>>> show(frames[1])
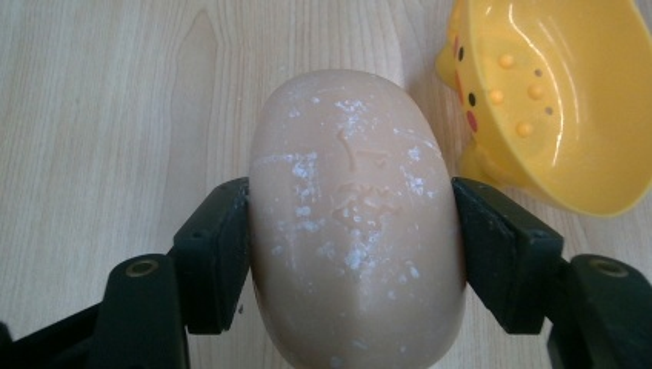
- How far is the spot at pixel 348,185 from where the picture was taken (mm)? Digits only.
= 74
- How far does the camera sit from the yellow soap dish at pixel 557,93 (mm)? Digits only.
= 158
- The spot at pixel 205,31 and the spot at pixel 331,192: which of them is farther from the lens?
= spot at pixel 205,31
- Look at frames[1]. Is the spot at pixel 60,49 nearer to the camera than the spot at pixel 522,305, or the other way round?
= spot at pixel 522,305
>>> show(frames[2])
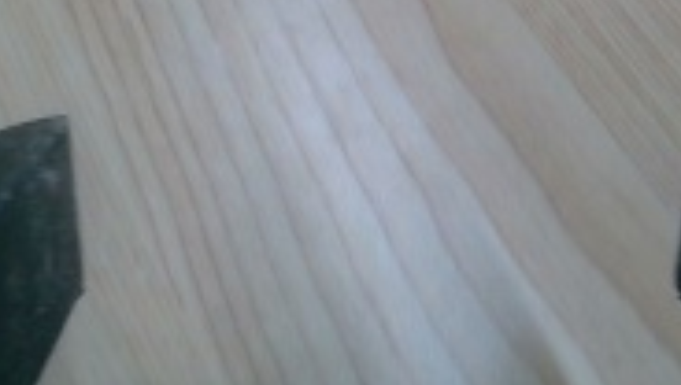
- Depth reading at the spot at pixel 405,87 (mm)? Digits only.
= 156
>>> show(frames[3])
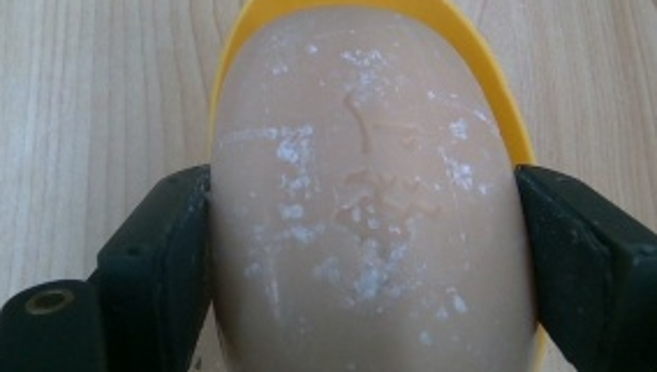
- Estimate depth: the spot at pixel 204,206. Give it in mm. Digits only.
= 85
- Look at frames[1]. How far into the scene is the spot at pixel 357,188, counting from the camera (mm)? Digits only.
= 74
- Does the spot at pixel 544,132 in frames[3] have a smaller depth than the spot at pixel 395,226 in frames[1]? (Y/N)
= N
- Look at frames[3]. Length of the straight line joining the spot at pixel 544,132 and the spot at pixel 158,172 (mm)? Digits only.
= 134
